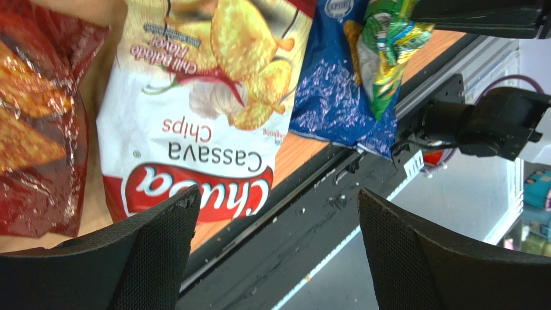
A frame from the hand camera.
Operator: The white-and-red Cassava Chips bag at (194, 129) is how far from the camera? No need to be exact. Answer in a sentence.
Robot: I'd say 227 millimeters.
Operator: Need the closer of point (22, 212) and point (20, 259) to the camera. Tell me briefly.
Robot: Should be point (20, 259).
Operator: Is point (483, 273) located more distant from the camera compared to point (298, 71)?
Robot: No.
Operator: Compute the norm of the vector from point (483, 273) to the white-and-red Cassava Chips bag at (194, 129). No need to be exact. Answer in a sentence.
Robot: I'd say 208 millimeters.
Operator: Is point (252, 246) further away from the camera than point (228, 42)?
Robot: Yes.
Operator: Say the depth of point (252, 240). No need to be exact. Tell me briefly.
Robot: About 348 millimeters.
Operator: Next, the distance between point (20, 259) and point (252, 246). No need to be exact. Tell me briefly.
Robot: Straight line: 318 millimeters.
